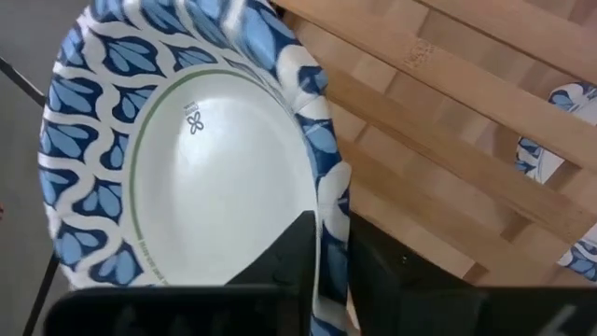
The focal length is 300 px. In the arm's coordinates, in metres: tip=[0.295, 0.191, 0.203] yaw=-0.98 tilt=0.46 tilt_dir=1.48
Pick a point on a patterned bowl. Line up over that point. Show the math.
Patterned bowl: pixel (187, 160)
Spot straight below the gripper: (351, 205)
Gap right in the picture ≈ -0.090 m
Gap up in the picture ≈ 0.022 m
Picture right, in the arm's axes = (cos(yaw), sin(yaw)) = (cos(-0.98), sin(-0.98)) = (0.557, -0.830)
Picture up, in the arm's axes = (-sin(yaw), cos(yaw)) = (0.830, 0.557)
Move = gap right · picture right + gap up · picture up = -0.090 · (0.557, -0.830) + 0.022 · (0.830, 0.557) = (-0.032, 0.087) m
Goal = tip + move = (0.295, 0.191) + (-0.032, 0.087) = (0.263, 0.278) m
Distance to move = √((-0.032)² + 0.087²) = 0.093 m
Lined up before moving (within 0.02 m)? 0.093 ≥ 0.02, so no
